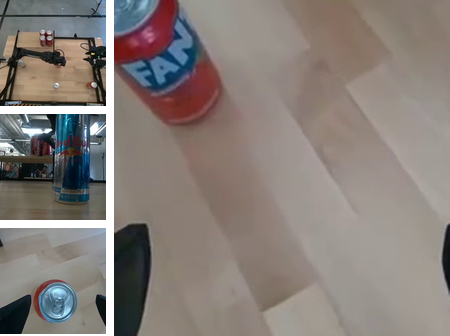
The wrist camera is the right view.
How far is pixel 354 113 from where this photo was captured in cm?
37.7

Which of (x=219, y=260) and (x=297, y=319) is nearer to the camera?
(x=297, y=319)

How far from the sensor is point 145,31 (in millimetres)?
293

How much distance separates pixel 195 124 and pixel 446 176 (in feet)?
0.663

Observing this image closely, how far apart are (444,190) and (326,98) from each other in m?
0.115

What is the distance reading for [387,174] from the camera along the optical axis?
35.4cm

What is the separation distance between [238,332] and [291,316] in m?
0.039

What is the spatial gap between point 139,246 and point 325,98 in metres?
0.309

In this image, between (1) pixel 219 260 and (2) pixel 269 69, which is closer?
(1) pixel 219 260

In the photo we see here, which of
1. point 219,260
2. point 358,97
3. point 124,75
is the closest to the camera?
point 124,75

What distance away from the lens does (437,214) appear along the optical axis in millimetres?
337

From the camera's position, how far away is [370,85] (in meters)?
0.383

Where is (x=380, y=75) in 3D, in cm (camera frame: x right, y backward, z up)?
(7.8, -38.5, 7.4)

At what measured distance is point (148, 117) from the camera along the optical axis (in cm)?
41.0

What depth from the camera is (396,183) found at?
0.351 meters

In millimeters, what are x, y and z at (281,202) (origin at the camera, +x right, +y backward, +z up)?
(-1, -361, -26)

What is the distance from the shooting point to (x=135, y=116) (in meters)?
0.413

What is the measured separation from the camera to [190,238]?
0.362m

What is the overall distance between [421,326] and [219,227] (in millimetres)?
157

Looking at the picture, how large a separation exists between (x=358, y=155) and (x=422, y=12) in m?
0.137

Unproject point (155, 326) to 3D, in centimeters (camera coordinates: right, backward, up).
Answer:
(-9.3, -34.2, -11.6)

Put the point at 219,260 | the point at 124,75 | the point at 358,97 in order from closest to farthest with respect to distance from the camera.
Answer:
the point at 124,75 → the point at 219,260 → the point at 358,97

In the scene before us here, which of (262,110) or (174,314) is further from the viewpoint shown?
(262,110)
